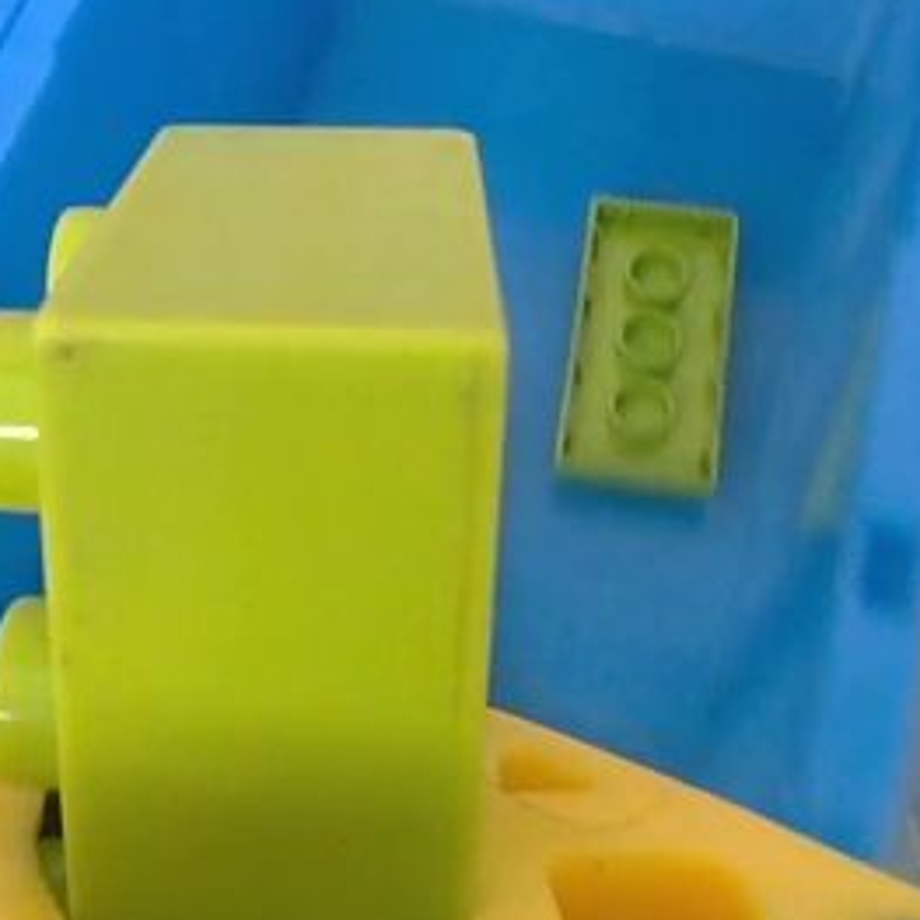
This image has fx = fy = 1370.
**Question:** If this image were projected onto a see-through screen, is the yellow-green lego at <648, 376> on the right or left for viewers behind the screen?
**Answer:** Left.

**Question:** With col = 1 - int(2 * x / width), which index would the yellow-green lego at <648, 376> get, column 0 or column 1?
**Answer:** Column 0.

